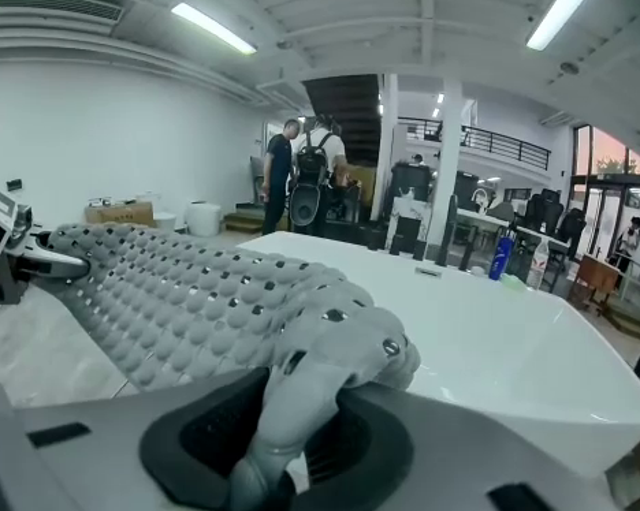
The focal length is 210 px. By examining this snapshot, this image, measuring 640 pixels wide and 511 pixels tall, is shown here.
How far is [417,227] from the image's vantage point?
7.513ft

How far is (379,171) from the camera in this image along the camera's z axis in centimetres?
290.4

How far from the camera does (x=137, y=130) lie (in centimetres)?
178.6

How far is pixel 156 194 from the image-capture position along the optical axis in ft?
7.086

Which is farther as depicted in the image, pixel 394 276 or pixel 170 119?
pixel 170 119

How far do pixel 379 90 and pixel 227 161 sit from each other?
2837 mm

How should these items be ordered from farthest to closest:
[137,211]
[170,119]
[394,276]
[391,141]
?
1. [391,141]
2. [170,119]
3. [137,211]
4. [394,276]

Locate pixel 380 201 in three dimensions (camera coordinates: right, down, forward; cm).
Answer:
(90.1, -79.1, 300.0)

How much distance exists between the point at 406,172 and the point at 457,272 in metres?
2.401

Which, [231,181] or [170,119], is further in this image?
[231,181]

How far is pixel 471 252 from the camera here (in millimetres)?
768

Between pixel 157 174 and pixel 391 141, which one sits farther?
pixel 391 141

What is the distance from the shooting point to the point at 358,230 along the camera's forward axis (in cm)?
288.1

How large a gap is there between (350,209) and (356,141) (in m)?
1.838

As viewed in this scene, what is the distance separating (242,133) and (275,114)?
1.190 m

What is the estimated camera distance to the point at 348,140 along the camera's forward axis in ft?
12.425

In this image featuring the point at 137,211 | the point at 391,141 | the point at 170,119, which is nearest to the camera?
the point at 137,211

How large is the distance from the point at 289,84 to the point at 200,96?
4.769 feet

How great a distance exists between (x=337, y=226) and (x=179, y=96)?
303.1 cm

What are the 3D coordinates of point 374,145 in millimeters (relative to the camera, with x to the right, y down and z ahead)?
(1071, -2090, 3723)

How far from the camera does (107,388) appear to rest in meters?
0.510

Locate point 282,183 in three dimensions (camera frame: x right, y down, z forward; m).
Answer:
(-0.433, -0.866, 2.376)

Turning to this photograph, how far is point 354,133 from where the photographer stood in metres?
3.616
